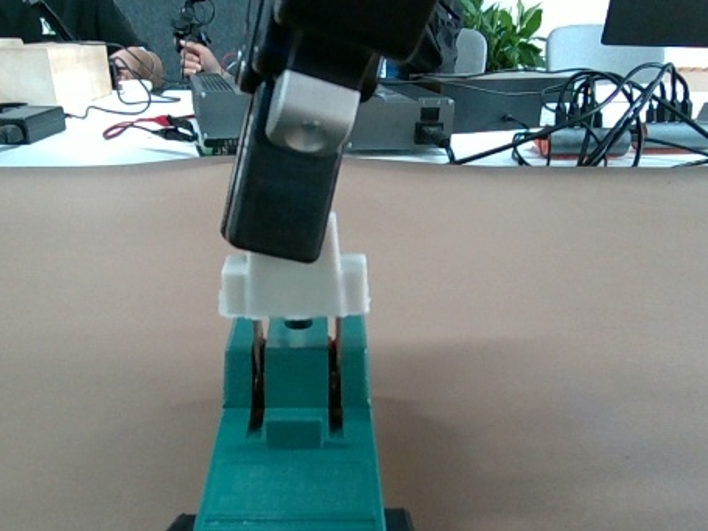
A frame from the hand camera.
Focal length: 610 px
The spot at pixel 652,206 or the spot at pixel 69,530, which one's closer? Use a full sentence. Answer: Comparing how far the spot at pixel 69,530 and the spot at pixel 652,206 are from the camera, the nearer is the spot at pixel 69,530.
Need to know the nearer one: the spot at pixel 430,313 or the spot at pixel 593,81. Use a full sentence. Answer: Checking the spot at pixel 430,313 against the spot at pixel 593,81, the one with less depth is the spot at pixel 430,313.
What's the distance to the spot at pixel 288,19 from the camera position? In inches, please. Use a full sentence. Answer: The estimated depth of the spot at pixel 288,19 from the camera is 4.9 inches.
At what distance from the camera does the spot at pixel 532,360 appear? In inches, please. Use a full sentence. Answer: In camera coordinates, the spot at pixel 532,360 has a depth of 9.9 inches.
